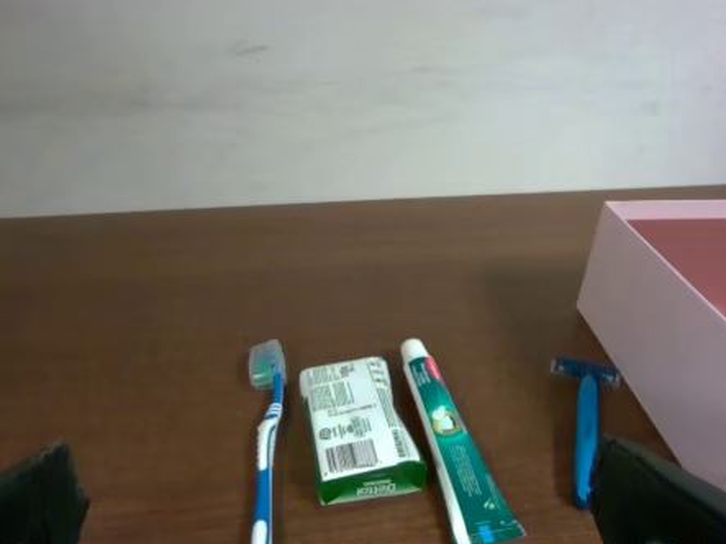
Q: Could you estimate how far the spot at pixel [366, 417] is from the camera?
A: 29.5 cm.
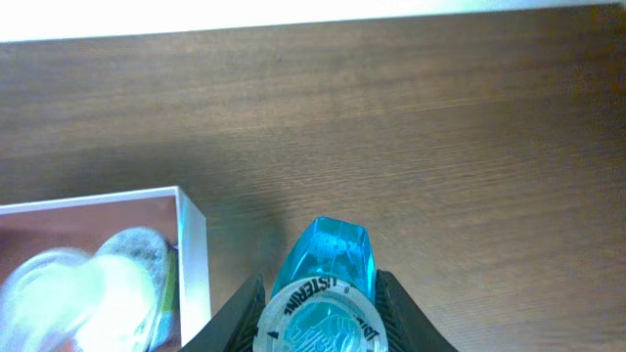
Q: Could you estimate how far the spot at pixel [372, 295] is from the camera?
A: 8.4 cm.
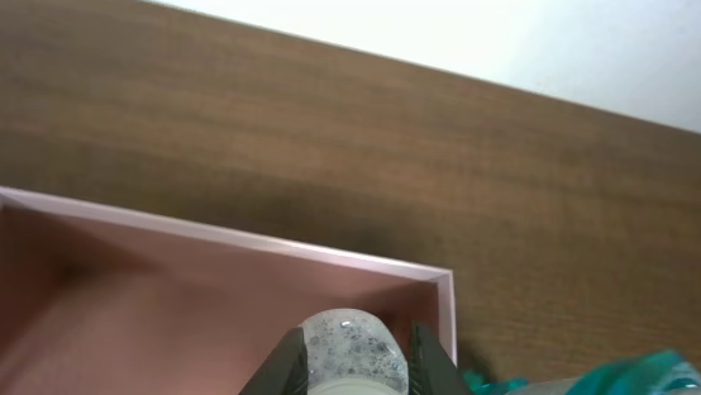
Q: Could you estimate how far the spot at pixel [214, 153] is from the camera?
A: 29.1 cm.
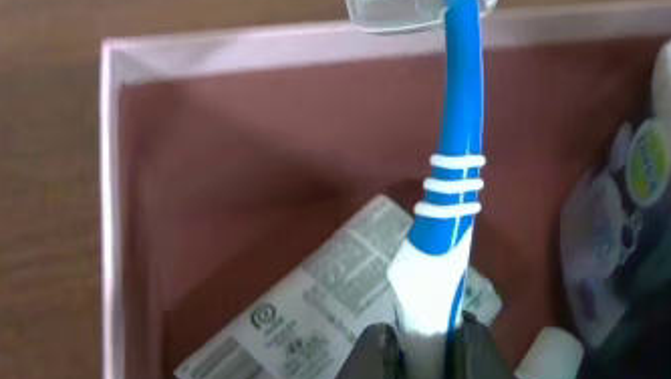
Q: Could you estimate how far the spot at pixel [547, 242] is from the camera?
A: 25.2 cm.
